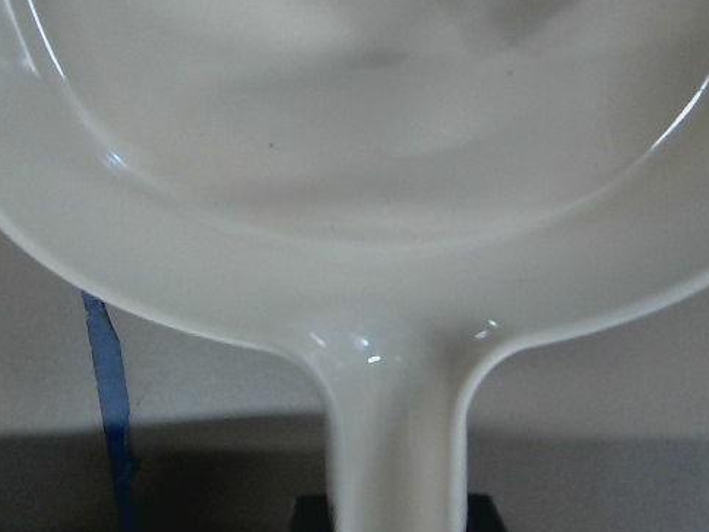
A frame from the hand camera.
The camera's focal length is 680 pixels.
Query: Quick one: the point at (284, 205) or the point at (651, 238), which is farther out from the camera?
[a] the point at (284, 205)
[b] the point at (651, 238)
Result: [a] the point at (284, 205)
Query: how about the point at (97, 51), is it farther than 10 in from the camera
[a] No
[b] Yes
Result: [a] No
Query: Estimate the real-world distance between the point at (284, 205) and the point at (410, 139).
[a] 1.1 in
[b] 3.3 in
[c] 2.3 in
[d] 1.6 in
Result: [d] 1.6 in
Query: How far off is the point at (103, 367) from whoever took this picture?
[a] 19.5 in
[b] 8.9 in
[c] 4.1 in
Result: [b] 8.9 in
